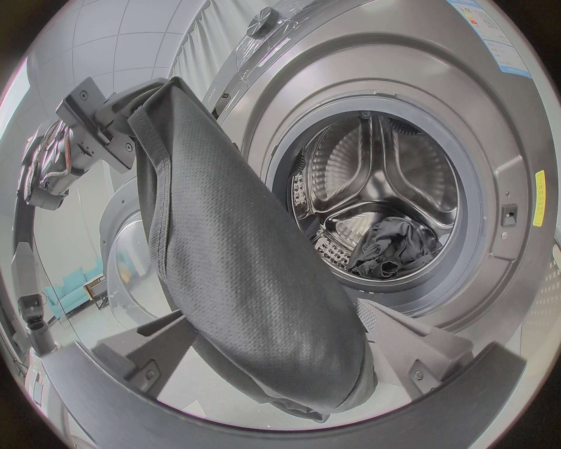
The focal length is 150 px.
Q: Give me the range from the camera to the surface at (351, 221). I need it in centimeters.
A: The surface at (351, 221) sits about 49.2 centimeters away.
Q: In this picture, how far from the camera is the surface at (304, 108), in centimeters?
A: Around 17.1 centimeters.
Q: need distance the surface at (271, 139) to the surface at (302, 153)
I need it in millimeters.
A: ~60 millimeters
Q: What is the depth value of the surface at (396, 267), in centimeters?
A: 23.1 centimeters, roughly.
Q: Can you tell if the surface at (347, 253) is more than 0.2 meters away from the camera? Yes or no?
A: yes
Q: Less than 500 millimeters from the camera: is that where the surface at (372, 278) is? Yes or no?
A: yes
